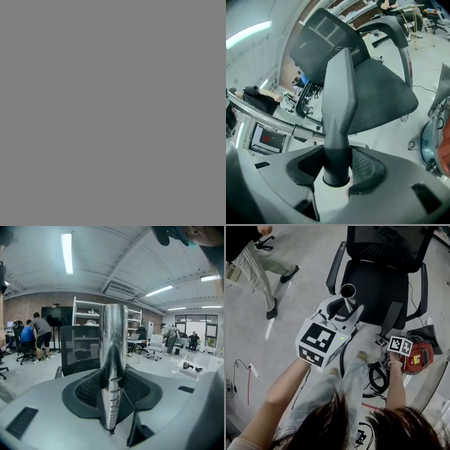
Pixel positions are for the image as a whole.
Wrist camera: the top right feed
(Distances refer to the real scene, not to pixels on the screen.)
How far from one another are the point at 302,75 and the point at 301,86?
1.453ft

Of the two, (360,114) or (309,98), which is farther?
(309,98)

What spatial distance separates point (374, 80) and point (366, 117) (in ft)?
0.607

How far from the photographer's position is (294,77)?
133.53 inches

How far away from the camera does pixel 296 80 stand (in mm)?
2445

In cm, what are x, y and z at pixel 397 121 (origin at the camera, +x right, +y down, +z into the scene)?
(54.5, 8.1, 48.4)

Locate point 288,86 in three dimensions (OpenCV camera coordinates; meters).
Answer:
(-3.712, -1.934, 4.194)

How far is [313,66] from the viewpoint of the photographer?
462mm

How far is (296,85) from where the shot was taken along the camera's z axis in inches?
92.19

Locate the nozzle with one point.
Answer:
[337, 109]

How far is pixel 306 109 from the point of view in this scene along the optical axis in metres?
2.741

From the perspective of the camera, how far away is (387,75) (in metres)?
0.234

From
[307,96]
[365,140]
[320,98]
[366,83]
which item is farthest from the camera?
[307,96]

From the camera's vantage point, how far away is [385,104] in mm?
206

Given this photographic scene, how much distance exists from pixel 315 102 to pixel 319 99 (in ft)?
1.103

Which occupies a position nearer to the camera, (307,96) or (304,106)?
(304,106)

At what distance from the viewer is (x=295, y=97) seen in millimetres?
2050

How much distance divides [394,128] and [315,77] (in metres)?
0.817
